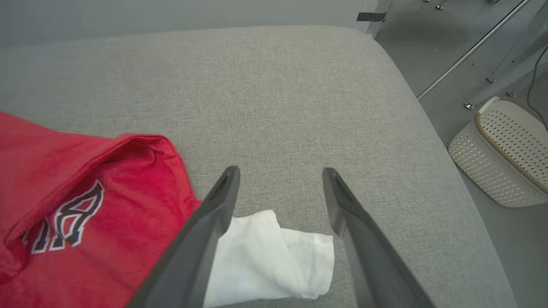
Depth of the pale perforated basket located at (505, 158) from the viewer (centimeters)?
48.3 cm
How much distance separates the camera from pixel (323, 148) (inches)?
8.8 in
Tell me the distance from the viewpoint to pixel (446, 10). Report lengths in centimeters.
113.9 cm
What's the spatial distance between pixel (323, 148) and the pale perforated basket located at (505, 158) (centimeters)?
57.3 cm
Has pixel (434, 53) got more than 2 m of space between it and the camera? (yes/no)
no
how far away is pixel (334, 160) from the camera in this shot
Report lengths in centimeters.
21.6 cm
